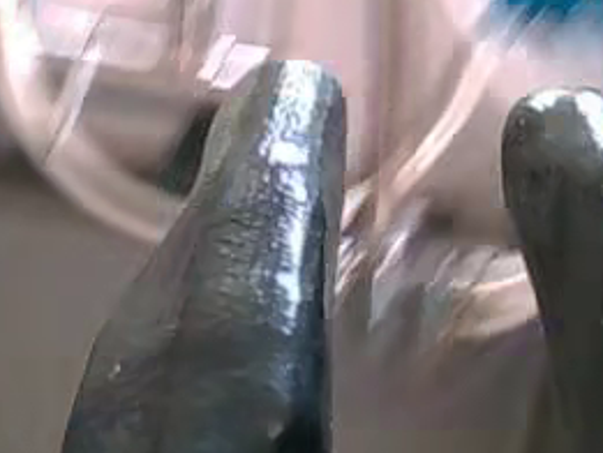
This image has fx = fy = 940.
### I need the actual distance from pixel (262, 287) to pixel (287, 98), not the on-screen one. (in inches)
1 inch.

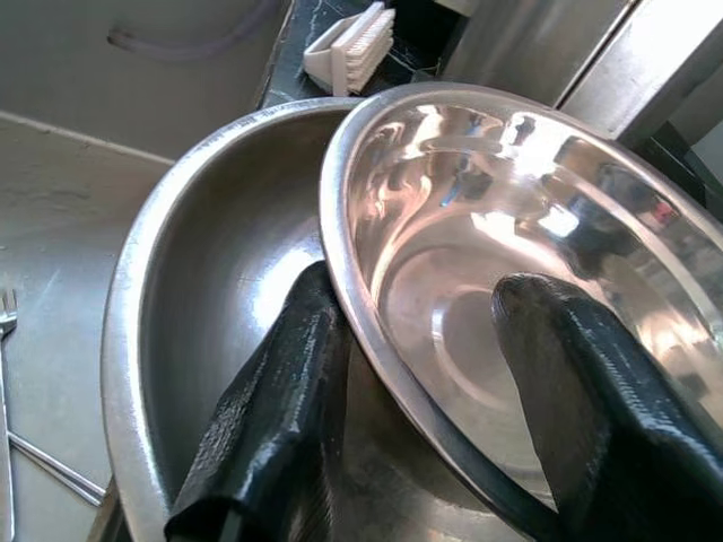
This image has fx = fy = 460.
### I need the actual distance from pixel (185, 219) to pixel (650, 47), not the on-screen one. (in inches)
8 inches.

